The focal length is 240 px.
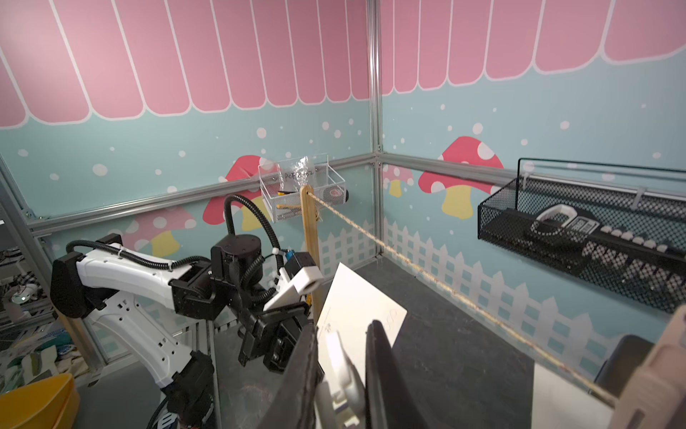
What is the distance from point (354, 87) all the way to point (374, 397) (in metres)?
0.951

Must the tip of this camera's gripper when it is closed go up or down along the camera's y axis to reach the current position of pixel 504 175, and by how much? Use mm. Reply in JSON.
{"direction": "up", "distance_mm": 125}

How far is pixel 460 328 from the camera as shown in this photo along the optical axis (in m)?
0.707

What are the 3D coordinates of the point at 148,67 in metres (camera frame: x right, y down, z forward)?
(-0.469, -0.324, 0.593)

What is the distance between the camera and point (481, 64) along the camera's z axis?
1.992ft

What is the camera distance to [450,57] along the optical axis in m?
0.668

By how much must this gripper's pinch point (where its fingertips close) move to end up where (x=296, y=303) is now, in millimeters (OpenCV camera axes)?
(-64, 85, 270)

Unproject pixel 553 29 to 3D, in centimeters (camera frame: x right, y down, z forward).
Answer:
(43.4, -33.3, 48.0)

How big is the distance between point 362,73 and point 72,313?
967 mm

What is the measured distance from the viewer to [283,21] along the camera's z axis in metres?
0.720

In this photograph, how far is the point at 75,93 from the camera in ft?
1.774

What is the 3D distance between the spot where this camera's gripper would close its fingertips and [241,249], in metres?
0.300

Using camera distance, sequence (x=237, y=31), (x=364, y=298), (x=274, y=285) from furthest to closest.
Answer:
(x=237, y=31), (x=274, y=285), (x=364, y=298)

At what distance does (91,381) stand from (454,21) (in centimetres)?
132.1

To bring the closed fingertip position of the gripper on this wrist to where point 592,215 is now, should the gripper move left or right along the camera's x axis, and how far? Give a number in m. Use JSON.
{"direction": "right", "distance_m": 0.471}

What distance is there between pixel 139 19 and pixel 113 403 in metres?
0.866

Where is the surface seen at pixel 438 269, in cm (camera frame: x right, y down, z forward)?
(36.5, 20.9, 87.1)

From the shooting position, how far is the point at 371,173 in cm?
101.8

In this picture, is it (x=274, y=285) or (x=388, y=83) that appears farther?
(x=388, y=83)

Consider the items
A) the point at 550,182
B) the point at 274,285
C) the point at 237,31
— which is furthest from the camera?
the point at 237,31

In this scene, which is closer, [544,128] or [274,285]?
[274,285]

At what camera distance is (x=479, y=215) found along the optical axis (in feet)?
1.625

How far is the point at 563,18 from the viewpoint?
18.29 inches

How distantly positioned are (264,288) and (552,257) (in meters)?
0.486

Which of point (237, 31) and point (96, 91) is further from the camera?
point (237, 31)

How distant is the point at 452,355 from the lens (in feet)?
2.083

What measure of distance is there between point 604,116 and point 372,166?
660 mm
